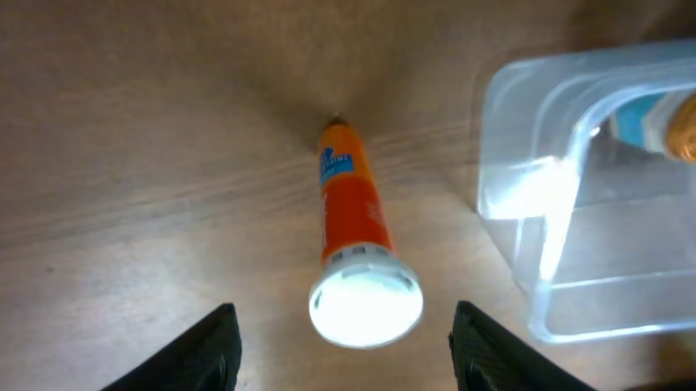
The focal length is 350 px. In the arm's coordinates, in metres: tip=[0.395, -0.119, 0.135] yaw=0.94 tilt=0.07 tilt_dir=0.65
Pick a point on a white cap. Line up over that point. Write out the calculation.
White cap: pixel (365, 294)
Going straight down, the gripper lands at: (343, 288)
Offset right in the image ≈ 0.007 m
Offset up in the image ≈ -0.002 m
Image right, in the arm's axes = (cos(yaw), sin(yaw)) = (cos(0.94), sin(0.94)) = (0.590, 0.808)
Image up, in the arm's axes = (-sin(yaw), cos(yaw)) = (-0.808, 0.590)
Move = offset right * image right + offset up * image up = 0.007 * (0.590, 0.808) + (-0.002) * (-0.808, 0.590) = (0.006, 0.004) m
Goal = tip + move = (0.395, -0.119) + (0.006, 0.004) = (0.401, -0.115) m
Distance to move = sqrt(0.006^2 + 0.004^2) = 0.007 m
Lined up already (within 0.02 m)? 0.007 < 0.02, so yes
